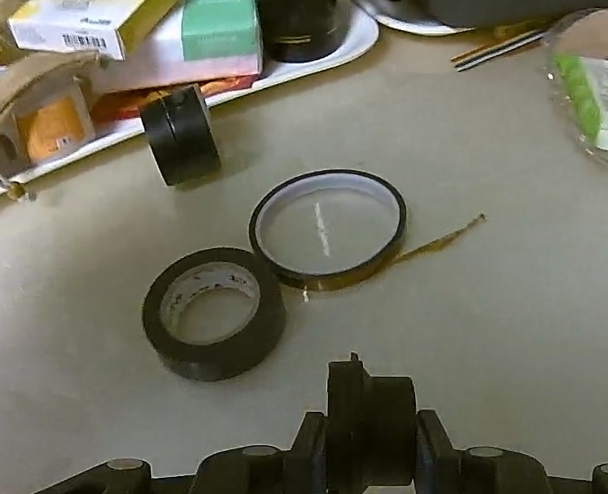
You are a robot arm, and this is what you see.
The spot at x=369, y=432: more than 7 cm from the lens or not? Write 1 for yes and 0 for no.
1

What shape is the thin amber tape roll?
A thin round ring.

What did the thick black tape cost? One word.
Unknown.

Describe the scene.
A robot gripper holds a black object over a pale tabletop. Rolls of tape lie on the table, including a thin amber one with a loose end trailing off. Behind them, a white tray holds boxes and other items.

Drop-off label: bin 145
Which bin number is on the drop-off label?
The drop-off label says bin 145.

